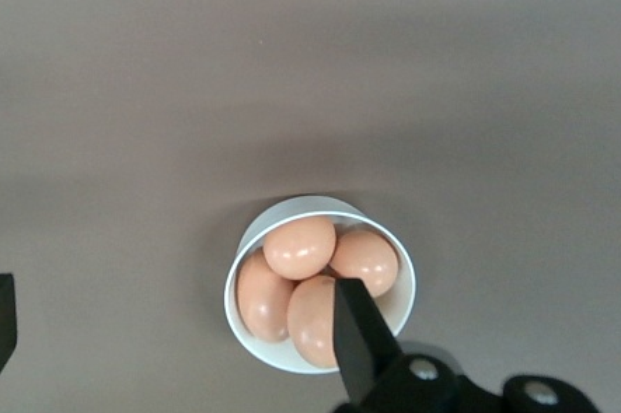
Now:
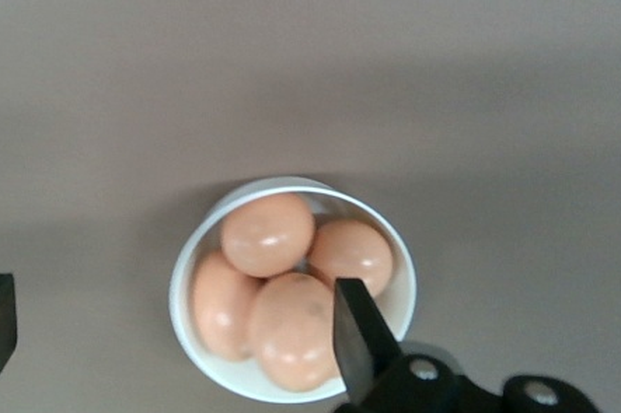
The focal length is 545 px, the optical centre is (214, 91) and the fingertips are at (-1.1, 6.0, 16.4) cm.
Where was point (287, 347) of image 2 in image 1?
[318, 335]
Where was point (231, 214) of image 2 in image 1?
[271, 232]
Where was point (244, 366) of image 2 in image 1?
[281, 346]
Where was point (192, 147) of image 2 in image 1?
[237, 172]
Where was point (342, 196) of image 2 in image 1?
[358, 217]
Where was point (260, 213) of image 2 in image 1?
[293, 231]
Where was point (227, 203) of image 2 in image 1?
[268, 224]
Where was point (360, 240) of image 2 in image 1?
[373, 250]
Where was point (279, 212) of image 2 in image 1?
[309, 230]
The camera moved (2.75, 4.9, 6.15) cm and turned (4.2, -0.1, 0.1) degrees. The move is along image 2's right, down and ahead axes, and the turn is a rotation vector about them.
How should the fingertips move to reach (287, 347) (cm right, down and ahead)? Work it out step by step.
Same point in image 1: (318, 335)
Lens distortion: small
With the camera's turn undone = (318, 335) rotated by (-4.2, 0.1, -0.1) degrees = (323, 385)
Disparity in y = 385 - 347 = 38 px
Pixels from centre = 385 - 91 = 294 px
Depth = (focal length * move down - pixels from centre * move ahead) / disparity = (545 * 4.9 - 294 * 6.15) / 38 = (2670.5 - 1808.1) / 38 = 862.4 / 38 = 22.7 cm
Right of the camera = (x - centre x) * depth / focal length = (287 - 214) * 22.7 / 545 = 3.0 cm
Down from the camera = (y - centre y) * depth / focal length = (347 - 91) * 22.7 / 545 = 10.7 cm
From the fingertips = (right, down, depth) - fingertips = (3.0, 10.7, 22.7) - (-1.1, 6.0, 16.4) = (4.1, 4.7, 6.3) cm
Between the fingers? no
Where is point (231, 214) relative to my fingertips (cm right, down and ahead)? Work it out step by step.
Same point in image 1: (271, 232)
Lens distortion: small
With the camera's turn undone = (271, 232) rotated by (-4.2, 0.1, -0.1) degrees = (274, 275)
Disparity in y = 275 - 214 = 61 px
Pixels from centre = 275 - 91 = 184 px
Depth = (focal length * move down - pixels from centre * move ahead) / disparity = (545 * 4.9 - 184 * 6.15) / 61 = (2670.5 - 1131.6) / 61 = 1538.9 / 61 = 25.2 cm
Right of the camera = (x - centre x) * depth / focal length = (231 - 214) * 25.2 / 545 = 0.8 cm
Down from the camera = (y - centre y) * depth / focal length = (214 - 91) * 25.2 / 545 = 5.7 cm
From the fingertips = (right, down, depth) - fingertips = (0.8, 5.7, 25.2) - (-1.1, 6.0, 16.4) = (1.9, -0.3, 8.8) cm
Between the fingers? no
